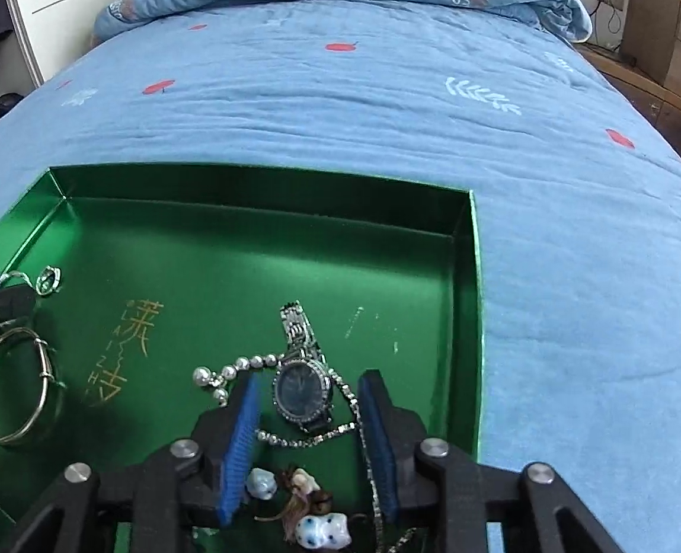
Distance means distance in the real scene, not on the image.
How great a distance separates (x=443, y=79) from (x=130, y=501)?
447 millimetres

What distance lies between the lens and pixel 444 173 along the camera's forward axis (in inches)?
9.47

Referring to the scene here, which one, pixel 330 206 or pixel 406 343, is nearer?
pixel 406 343

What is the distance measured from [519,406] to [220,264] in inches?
6.23

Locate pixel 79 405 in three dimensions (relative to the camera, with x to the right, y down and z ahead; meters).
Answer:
(-0.120, 0.060, 0.129)

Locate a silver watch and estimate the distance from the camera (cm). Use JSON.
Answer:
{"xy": [301, 388], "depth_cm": 12.5}

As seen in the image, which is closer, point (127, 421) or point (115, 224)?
point (127, 421)

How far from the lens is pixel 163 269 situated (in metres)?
0.18

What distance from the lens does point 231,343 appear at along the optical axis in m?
0.15

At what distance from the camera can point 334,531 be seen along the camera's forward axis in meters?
0.10

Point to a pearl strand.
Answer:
(230,367)

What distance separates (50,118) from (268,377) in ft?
1.79

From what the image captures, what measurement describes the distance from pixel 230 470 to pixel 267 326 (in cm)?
8.9

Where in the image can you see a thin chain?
(370, 470)

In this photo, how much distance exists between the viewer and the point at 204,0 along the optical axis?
0.81 meters

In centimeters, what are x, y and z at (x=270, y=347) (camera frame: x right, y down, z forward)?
(-3.0, 3.0, 15.2)

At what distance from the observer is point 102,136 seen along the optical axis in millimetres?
298

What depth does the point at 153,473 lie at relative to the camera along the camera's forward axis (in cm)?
6.2

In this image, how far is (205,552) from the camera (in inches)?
3.81
